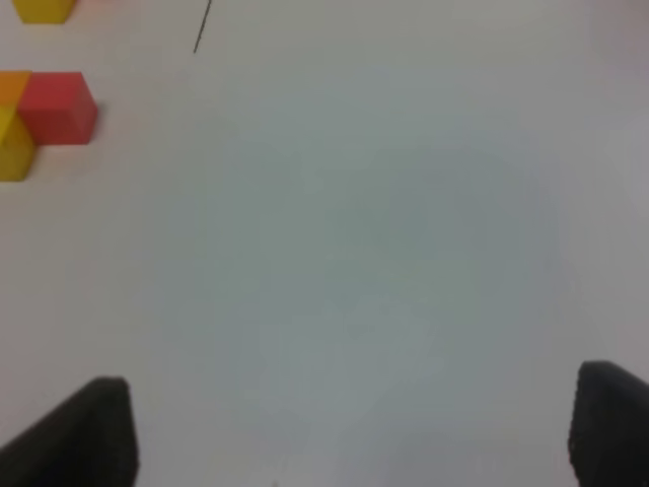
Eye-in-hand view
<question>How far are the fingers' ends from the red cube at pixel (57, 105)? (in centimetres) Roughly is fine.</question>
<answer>43 cm</answer>
